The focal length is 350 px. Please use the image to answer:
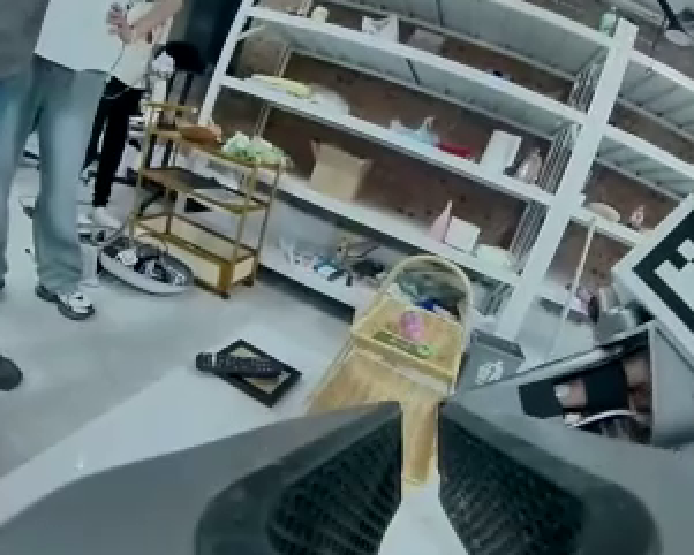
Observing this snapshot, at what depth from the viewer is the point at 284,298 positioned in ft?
6.390

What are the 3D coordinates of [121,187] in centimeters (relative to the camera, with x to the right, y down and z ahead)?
(-176.9, -64.0, 250.8)

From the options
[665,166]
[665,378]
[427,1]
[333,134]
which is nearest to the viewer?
[665,378]

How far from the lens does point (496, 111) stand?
5.940 ft

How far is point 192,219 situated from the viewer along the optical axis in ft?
6.601

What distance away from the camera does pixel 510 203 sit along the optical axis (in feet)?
6.644

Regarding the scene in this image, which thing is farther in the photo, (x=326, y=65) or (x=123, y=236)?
(x=326, y=65)

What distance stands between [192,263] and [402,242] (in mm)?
1256

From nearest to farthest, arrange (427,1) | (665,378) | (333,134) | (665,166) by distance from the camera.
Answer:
(665,378) < (665,166) < (427,1) < (333,134)

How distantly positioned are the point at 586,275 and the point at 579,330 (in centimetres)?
37.9

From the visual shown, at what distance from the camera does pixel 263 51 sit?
90.42 inches

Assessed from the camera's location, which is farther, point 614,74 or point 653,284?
point 614,74

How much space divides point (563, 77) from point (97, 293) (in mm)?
2726

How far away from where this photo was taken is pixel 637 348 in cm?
13.0

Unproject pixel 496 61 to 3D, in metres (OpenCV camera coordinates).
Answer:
(0.906, -1.365, 1.795)

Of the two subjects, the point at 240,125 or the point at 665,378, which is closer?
the point at 665,378

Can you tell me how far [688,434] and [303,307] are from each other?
1.844 meters

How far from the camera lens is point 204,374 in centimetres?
62.5

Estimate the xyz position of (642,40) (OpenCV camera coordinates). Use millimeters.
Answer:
(1880, -1538, 1440)

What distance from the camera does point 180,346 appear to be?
1.317m

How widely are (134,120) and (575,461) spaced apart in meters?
2.216

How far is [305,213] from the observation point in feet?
7.964

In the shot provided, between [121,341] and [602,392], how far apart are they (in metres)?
1.430
